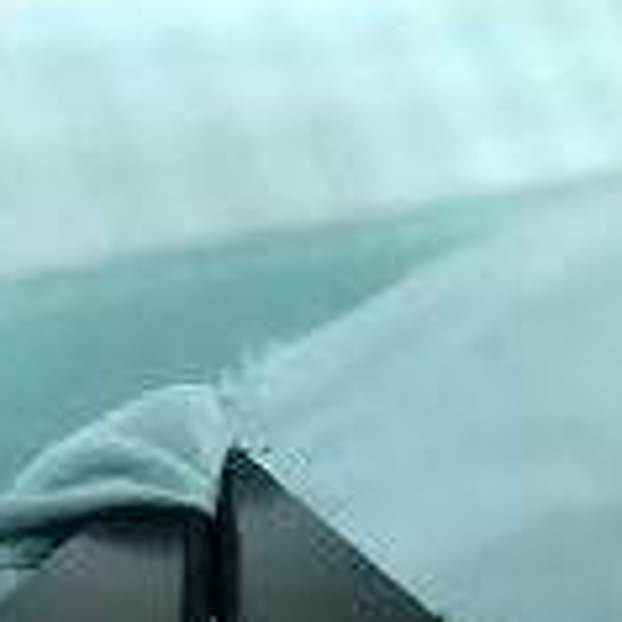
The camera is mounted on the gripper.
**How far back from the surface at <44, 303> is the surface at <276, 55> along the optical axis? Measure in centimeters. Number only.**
13.8

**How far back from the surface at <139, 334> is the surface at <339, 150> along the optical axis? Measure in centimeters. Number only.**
11.2

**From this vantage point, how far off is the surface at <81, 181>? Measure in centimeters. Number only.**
71.7

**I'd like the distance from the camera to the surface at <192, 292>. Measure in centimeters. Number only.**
72.0

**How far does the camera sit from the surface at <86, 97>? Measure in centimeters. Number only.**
74.2

